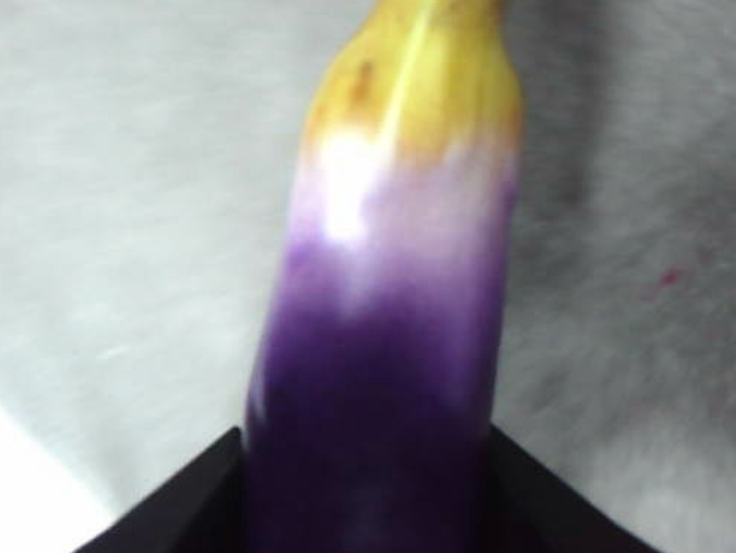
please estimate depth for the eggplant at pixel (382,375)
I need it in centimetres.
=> Approximately 8.5 cm.
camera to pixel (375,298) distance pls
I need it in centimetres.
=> It's 8.6 cm away.
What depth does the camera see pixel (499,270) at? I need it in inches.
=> Close to 3.7 in.
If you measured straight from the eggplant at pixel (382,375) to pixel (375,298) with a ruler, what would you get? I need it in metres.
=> Around 0.010 m.
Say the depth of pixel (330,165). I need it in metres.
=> Somewhere near 0.090 m.
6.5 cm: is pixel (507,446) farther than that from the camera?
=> yes
